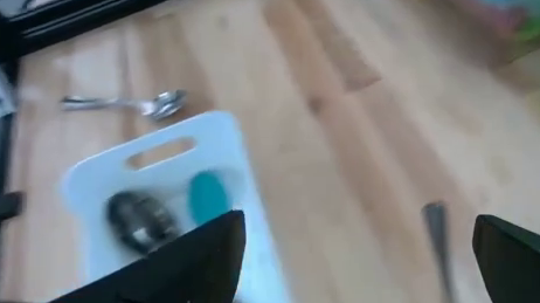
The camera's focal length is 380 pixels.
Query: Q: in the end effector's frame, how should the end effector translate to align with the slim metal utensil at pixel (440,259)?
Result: Right by 7.5 centimetres; down by 11.3 centimetres.
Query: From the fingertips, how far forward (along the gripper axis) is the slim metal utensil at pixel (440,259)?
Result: 14.8 centimetres.
